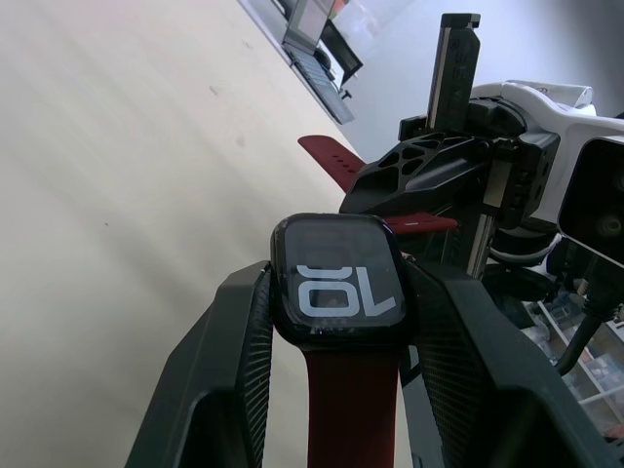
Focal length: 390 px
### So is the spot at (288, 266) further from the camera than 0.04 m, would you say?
yes

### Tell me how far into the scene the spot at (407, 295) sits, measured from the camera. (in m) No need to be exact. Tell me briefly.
The spot at (407, 295) appears at a camera distance of 0.09 m.

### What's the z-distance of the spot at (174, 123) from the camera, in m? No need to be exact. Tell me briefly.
In this image, the depth of the spot at (174, 123) is roughly 0.24 m.

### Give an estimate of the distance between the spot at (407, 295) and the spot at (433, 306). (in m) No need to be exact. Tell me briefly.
A string stretched from the spot at (407, 295) to the spot at (433, 306) would measure 0.01 m.

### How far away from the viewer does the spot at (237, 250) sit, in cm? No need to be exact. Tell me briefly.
Measured from the camera, the spot at (237, 250) is 22 cm away.

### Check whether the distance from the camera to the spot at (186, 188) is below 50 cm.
yes

